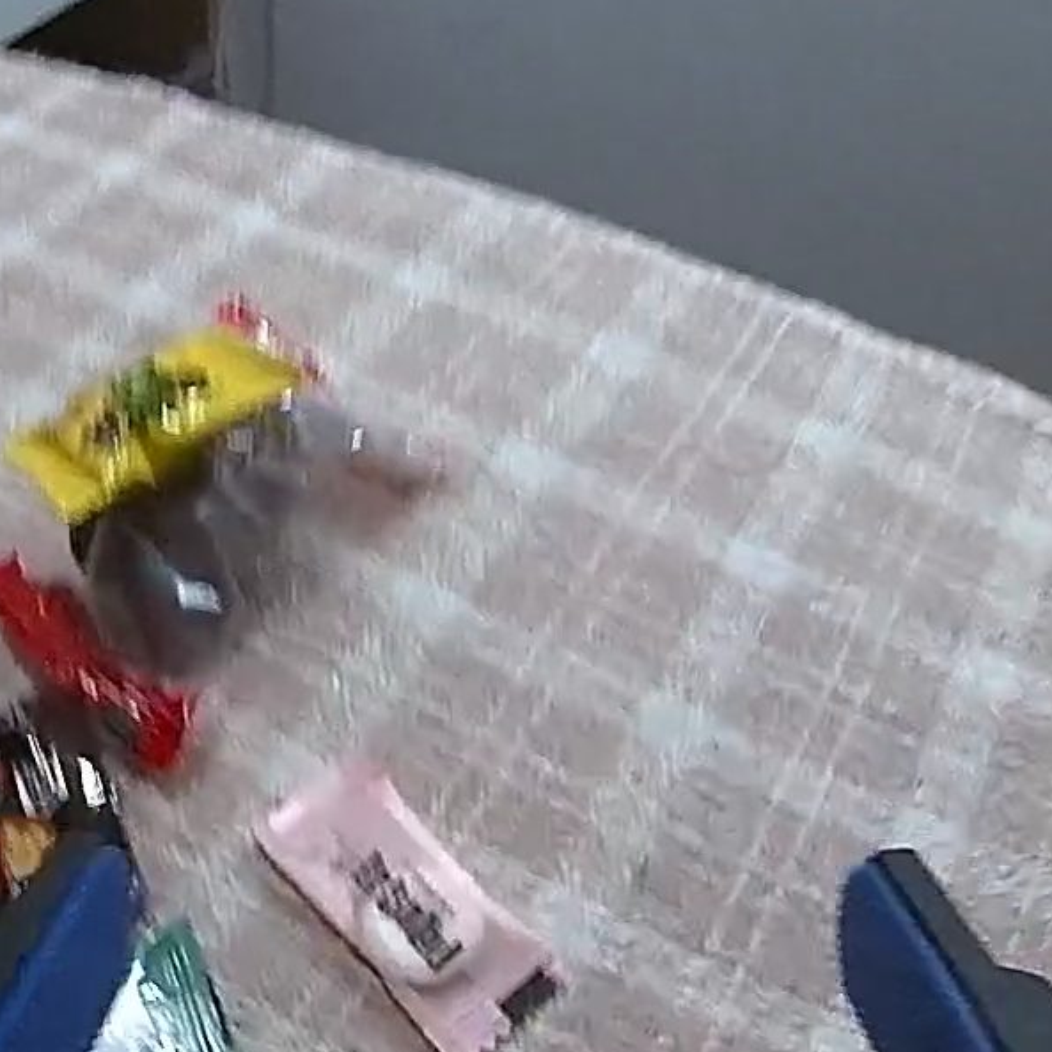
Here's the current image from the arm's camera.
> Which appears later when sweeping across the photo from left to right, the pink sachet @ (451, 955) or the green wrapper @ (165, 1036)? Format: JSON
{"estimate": "the pink sachet"}
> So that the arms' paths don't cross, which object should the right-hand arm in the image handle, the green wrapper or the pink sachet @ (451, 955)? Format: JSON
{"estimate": "the pink sachet"}
